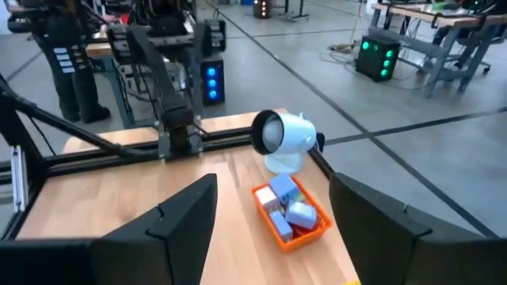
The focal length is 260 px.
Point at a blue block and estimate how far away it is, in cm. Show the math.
Pixel: (282, 184)
Edge pixels: (277, 176), (292, 199)
Span in the image = sqrt((292 - 277)^2 + (199 - 176)^2) = 27 px
True span: about 6.0 cm
Distance from the camera = focal length * true span / span in the image = 260 * 6.0 / 27 = 57.8 cm
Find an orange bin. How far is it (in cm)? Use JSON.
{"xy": [287, 246], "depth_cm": 48.0}
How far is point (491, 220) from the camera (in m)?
1.598
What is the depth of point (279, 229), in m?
0.493
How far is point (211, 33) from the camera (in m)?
0.434
